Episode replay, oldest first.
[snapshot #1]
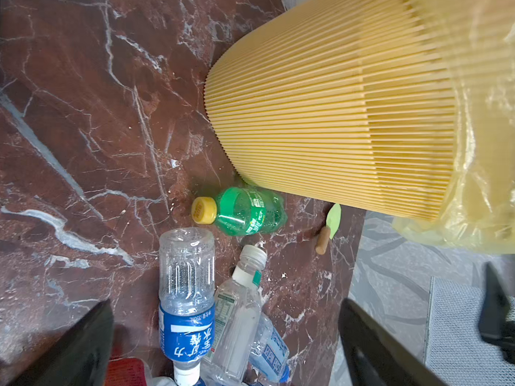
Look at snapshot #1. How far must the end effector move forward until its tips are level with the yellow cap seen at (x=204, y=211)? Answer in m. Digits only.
0.177
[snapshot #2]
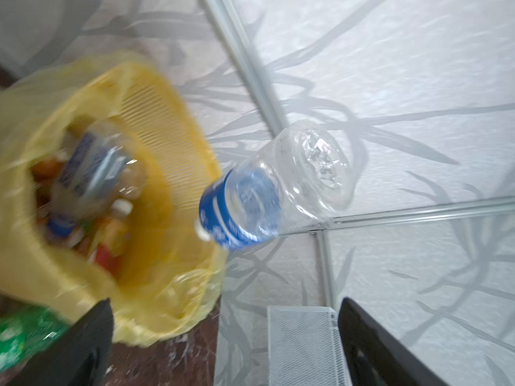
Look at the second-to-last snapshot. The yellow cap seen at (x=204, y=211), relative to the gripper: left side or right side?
left
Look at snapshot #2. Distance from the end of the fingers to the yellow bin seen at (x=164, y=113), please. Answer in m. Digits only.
0.297
